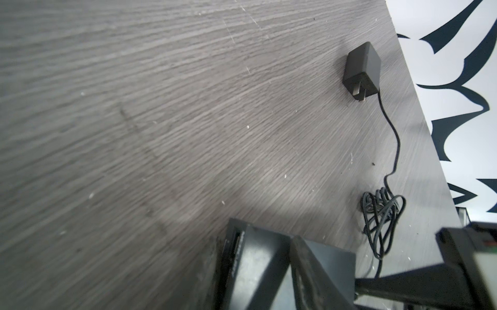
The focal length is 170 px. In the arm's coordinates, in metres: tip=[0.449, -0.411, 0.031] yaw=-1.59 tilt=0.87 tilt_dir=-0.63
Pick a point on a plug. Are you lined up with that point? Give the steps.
Plug: at (361, 74)
Going straight down, the gripper lands at: (252, 248)
Gap right in the picture ≈ 0.137 m
Gap up in the picture ≈ 0.143 m
Picture right, in the arm's axes = (cos(yaw), sin(yaw)) = (cos(-1.59), sin(-1.59)) = (-0.019, -1.000)
Picture up, in the arm's axes = (-sin(yaw), cos(yaw)) = (1.000, -0.019)
Move = gap right × picture right + gap up × picture up = 0.137 × (-0.019, -1.000) + 0.143 × (1.000, -0.019) = (0.140, -0.140) m
Goal = tip + move = (0.449, -0.411) + (0.140, -0.140) = (0.589, -0.551) m
Length of the move = √(0.140² + (-0.140)²) = 0.198 m
Lined up (within 0.02 m)? 0.198 ≥ 0.02, so no
